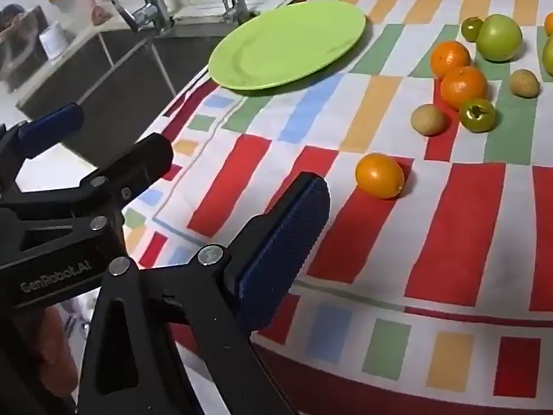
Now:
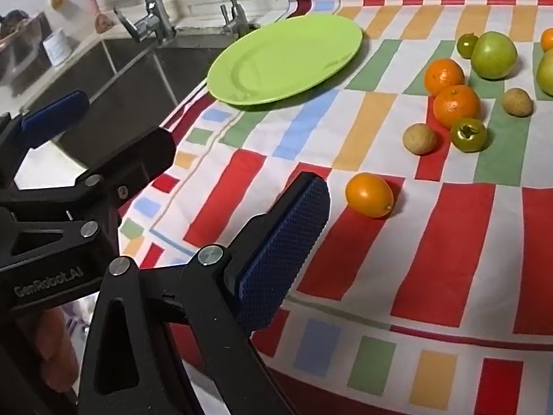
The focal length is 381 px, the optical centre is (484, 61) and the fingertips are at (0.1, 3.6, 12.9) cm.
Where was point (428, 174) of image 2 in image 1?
[438, 154]
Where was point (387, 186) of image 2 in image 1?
[397, 166]
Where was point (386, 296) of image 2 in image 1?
[399, 278]
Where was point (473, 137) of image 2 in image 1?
[482, 117]
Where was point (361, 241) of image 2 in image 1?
[371, 223]
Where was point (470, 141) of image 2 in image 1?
[479, 121]
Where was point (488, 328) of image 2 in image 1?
[504, 306]
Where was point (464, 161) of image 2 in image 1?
[472, 142]
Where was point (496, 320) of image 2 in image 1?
[511, 298]
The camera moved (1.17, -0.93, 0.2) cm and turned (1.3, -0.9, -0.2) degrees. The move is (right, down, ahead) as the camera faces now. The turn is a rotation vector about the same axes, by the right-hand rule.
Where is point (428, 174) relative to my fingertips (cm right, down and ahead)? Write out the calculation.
In image 1: (438, 154)
Lens distortion: too large to triangulate
Depth: about 29.6 cm
Right of the camera: about -4.5 cm
Down from the camera: about 9.1 cm
Offset = (right, down, depth) - fingertips = (-4.5, 9.1, 29.6) - (0.1, 3.6, 12.9) = (-4.6, 5.5, 16.7) cm
Between the fingers? no
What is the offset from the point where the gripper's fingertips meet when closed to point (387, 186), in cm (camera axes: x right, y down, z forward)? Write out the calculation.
In image 1: (397, 166)
Lens distortion: too large to triangulate
Depth: about 26.2 cm
Right of the camera: about -7.1 cm
Down from the camera: about 9.2 cm
Offset = (right, down, depth) - fingertips = (-7.1, 9.2, 26.2) - (0.1, 3.6, 12.9) = (-7.2, 5.6, 13.3) cm
Between the fingers? no
